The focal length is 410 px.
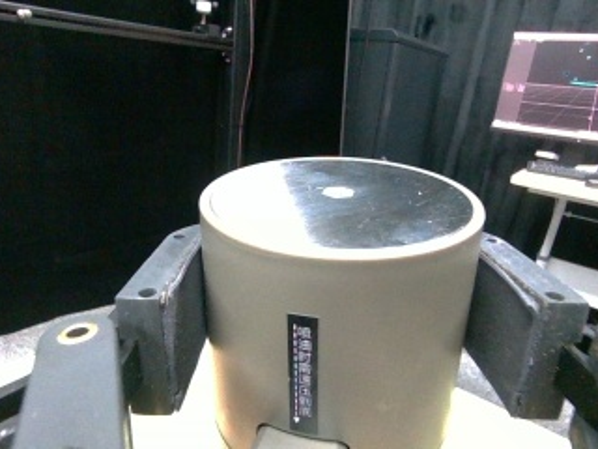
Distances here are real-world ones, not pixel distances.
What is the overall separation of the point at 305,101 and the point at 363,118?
229mm

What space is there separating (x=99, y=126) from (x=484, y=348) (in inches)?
52.69

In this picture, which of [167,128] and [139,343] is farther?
[167,128]

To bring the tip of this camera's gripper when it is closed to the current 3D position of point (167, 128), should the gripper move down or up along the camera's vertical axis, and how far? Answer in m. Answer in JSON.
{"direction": "up", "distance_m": 0.334}

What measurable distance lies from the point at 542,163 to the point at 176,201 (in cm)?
133.3

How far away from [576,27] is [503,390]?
1861mm

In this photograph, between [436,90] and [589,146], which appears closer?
[589,146]

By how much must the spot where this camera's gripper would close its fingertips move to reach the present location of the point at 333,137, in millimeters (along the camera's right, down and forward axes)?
(125, -340, 1448)

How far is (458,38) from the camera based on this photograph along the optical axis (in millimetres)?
1740

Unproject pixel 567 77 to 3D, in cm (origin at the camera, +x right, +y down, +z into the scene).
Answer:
(95.9, -52.6, 145.3)

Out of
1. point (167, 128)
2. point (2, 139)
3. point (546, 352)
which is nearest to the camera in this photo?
point (546, 352)

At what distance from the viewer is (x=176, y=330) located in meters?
0.075

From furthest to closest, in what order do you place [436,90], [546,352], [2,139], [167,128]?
[436,90] → [167,128] → [2,139] → [546,352]

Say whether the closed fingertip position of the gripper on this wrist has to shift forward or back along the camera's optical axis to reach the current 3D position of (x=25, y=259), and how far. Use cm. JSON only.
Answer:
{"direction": "forward", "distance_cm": 107.6}

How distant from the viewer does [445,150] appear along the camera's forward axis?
1878mm

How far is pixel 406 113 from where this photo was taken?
1.608 m

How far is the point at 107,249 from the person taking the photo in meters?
1.359

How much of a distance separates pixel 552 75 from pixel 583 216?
1.765 feet

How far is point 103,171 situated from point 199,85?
1.437 feet

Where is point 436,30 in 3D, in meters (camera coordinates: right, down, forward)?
(0.606, -0.854, 1.789)

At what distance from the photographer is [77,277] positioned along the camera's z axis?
131.5cm

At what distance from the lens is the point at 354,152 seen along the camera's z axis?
158.4 centimetres

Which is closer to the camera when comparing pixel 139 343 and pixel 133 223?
pixel 139 343

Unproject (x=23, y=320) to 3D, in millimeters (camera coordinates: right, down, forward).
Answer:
(-855, 299, 1242)

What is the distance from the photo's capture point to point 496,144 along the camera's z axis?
1.758 meters

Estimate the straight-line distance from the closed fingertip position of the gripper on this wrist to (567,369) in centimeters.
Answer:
6.0

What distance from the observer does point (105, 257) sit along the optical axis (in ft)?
4.463
